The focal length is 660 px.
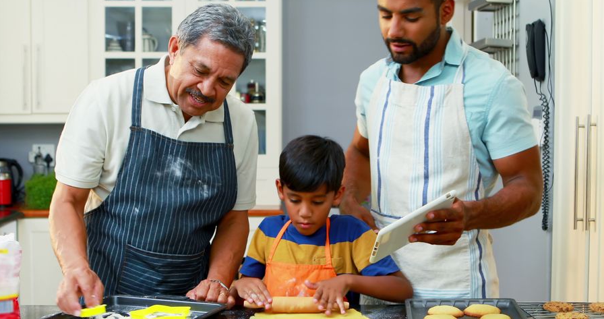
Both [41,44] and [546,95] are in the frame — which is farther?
[41,44]

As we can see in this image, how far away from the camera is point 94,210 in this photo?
1.65m

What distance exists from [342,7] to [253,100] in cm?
97

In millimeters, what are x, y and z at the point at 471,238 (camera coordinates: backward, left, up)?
(-1635, -423, -197)

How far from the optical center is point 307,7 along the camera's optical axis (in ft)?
13.9

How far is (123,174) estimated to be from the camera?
1606mm

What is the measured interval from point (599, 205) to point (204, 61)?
64.1 inches

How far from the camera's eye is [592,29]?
7.88 feet

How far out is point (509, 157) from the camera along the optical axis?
1579mm

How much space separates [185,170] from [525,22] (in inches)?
75.1

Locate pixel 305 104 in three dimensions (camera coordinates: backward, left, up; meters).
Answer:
(-4.26, -0.02, 0.35)

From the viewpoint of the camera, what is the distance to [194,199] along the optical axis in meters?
1.63

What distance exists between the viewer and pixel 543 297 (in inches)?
109

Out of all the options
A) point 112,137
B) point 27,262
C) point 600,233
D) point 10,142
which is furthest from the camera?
point 10,142

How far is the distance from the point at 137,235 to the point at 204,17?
0.56 meters

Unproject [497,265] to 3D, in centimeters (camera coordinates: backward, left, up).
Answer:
(-334, -100, -54)

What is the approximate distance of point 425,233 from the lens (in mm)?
1421

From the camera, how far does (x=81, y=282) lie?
53.4 inches

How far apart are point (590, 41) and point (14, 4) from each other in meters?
2.97

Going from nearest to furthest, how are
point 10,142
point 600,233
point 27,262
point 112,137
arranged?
1. point 112,137
2. point 600,233
3. point 27,262
4. point 10,142

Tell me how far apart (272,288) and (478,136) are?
25.2 inches

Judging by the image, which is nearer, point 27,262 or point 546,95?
point 546,95

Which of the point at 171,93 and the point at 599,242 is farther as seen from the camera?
the point at 599,242
